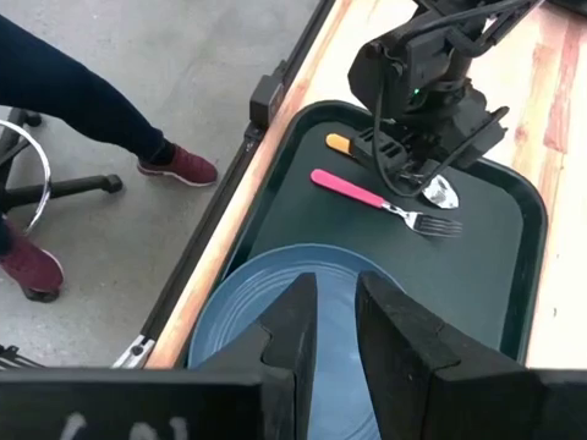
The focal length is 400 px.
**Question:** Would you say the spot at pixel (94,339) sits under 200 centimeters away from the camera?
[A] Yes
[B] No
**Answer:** A

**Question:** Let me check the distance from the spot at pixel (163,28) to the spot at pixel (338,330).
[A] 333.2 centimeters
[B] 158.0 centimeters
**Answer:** B

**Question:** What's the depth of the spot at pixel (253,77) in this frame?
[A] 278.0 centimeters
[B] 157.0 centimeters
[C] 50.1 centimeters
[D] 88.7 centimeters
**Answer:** B

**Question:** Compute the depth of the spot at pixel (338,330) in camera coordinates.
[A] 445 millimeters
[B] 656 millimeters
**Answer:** A

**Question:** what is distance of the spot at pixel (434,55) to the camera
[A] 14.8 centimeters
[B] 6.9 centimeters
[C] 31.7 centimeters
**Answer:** C

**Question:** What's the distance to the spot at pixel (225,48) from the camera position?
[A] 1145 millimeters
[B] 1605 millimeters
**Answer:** B

